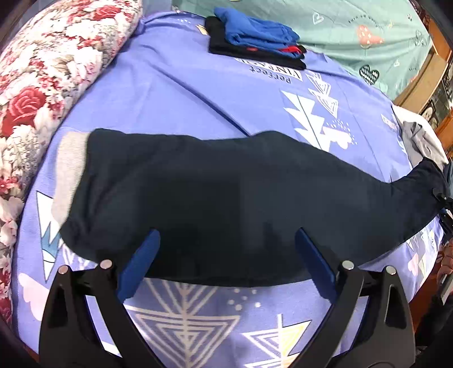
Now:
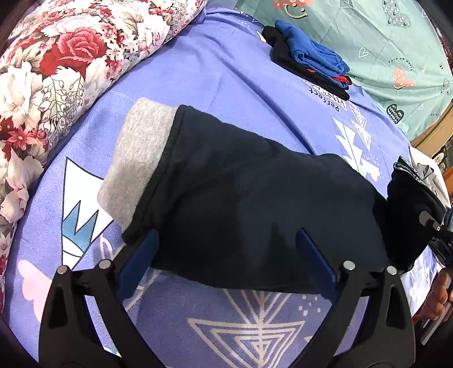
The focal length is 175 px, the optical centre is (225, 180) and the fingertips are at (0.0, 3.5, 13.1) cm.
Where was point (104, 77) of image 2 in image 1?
[51, 119]
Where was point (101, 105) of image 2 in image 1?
[54, 142]
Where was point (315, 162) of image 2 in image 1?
[237, 146]
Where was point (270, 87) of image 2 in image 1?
[199, 78]
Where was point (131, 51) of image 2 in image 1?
[68, 89]
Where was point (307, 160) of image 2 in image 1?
[225, 146]
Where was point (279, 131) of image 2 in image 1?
[206, 121]
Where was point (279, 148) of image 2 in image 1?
[188, 142]
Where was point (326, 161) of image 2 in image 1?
[255, 141]
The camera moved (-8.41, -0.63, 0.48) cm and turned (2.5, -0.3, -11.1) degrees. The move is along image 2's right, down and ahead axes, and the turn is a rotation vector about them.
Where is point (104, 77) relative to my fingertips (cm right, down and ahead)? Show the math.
Same point in image 1: (51, 119)
Lens distortion: too large to triangulate
Estimated depth: about 13.9 cm
Right of the camera: about -14.1 cm
Down from the camera: about -12.0 cm
From the fingertips = (right, down, depth) - fingertips = (-14.1, -12.0, 13.9) - (0.0, 3.5, 13.1) = (-14.1, -15.5, 0.8) cm
If I closed now, would that point be between the fingertips? no
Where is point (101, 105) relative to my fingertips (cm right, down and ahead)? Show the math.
Same point in image 1: (54, 142)
Lens distortion: too large to triangulate
Estimated depth: about 15.3 cm
Right of the camera: about -14.7 cm
Down from the camera: about -8.9 cm
From the fingertips = (right, down, depth) - fingertips = (-14.7, -8.9, 15.3) - (0.0, 3.5, 13.1) = (-14.7, -12.4, 2.2) cm
If I closed now, would that point be between the fingertips? no
